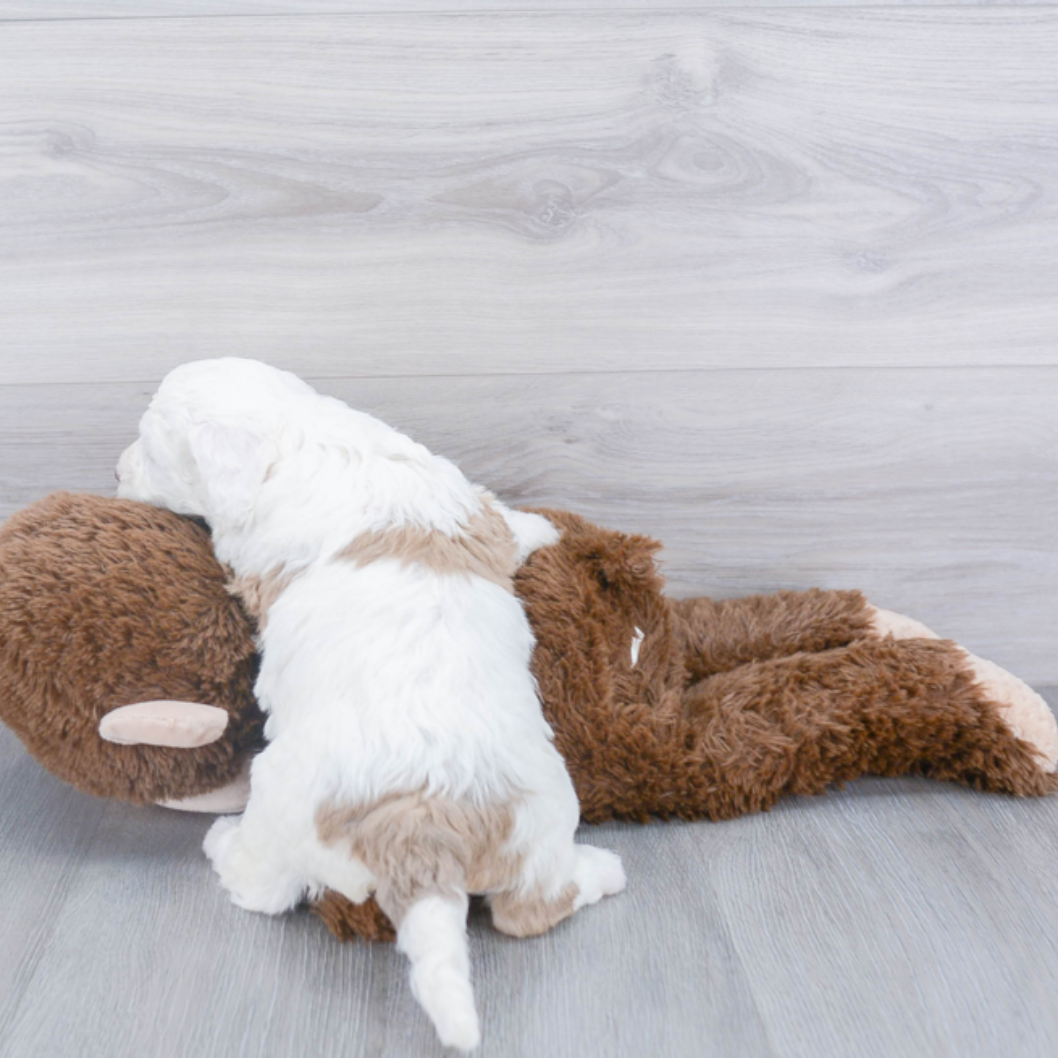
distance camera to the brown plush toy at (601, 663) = 29.9 in
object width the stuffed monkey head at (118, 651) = 7.4 in
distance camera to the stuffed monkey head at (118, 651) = 28.7 in
